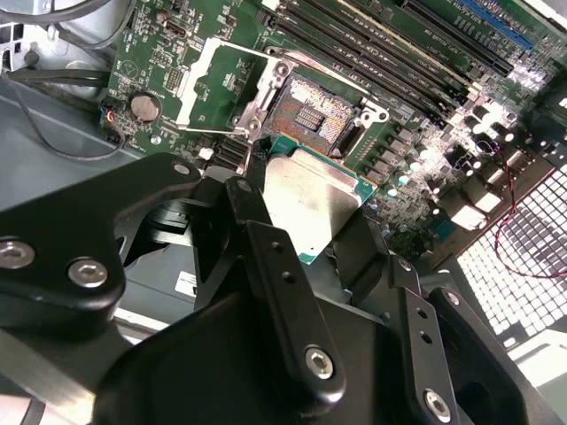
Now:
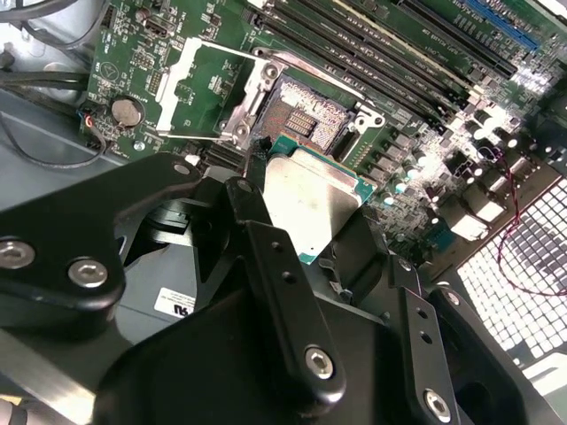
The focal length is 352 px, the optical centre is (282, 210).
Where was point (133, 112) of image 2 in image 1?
[151, 107]
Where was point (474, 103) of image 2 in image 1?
[473, 99]
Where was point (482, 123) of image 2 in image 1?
[480, 118]
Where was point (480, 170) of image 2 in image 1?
[479, 163]
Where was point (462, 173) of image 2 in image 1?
[462, 166]
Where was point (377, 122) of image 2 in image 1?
[382, 117]
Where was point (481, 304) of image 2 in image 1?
[479, 289]
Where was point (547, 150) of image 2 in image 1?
[542, 143]
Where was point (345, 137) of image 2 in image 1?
[352, 132]
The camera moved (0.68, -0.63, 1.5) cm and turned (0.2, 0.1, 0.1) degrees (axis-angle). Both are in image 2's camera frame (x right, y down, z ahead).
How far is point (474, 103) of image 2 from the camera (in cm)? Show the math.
Match in image 1: (473, 99)
Lens distortion: small
Corrected for the turn = (473, 99) rotated by (-0.2, -0.1, -0.1) degrees = (472, 100)
Parallax in y = 100 - 103 = -3 px, too small to triangulate
Depth by eye ≈ 23.1 cm
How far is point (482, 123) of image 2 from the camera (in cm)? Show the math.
Match in image 1: (480, 118)
Lens distortion: small
Corrected for the turn = (480, 118) rotated by (-0.2, -0.1, -0.1) degrees = (479, 119)
Parallax in y = 119 - 123 = -4 px, too small to triangulate
Depth by eye ≈ 24.4 cm
